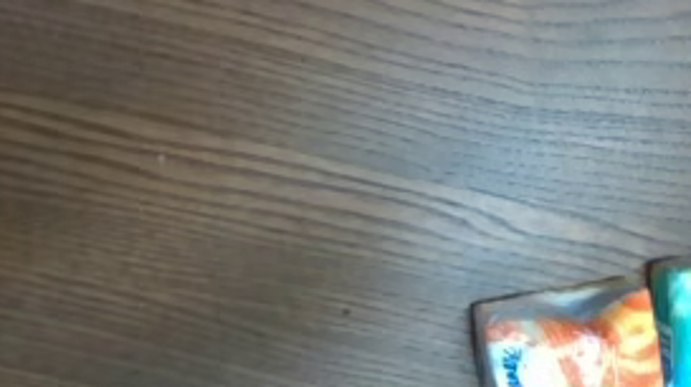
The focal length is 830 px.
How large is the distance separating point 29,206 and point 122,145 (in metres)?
0.045

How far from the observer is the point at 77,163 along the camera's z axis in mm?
355

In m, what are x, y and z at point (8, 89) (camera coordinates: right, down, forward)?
(-0.132, -0.040, 0.355)

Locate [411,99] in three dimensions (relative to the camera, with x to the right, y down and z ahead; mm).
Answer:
(29, -39, 355)

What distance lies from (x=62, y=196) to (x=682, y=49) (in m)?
0.271

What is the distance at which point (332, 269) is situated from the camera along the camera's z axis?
35.6 centimetres

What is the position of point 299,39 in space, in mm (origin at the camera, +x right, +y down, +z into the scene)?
(-17, -63, 354)

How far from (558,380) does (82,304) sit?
0.200m

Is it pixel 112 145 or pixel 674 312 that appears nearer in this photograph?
pixel 674 312

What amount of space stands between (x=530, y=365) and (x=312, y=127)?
134mm

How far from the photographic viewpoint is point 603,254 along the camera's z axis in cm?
35.6

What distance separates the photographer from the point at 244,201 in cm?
35.6

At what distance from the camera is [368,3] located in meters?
0.354

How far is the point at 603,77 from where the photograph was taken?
13.96 inches

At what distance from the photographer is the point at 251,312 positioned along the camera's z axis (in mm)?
357

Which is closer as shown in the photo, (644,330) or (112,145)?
(644,330)

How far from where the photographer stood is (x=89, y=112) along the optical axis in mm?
355

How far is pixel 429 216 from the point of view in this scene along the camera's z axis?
0.356 metres

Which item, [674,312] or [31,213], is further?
[31,213]

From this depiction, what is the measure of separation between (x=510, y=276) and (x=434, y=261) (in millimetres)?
35

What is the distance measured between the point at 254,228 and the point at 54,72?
0.100m
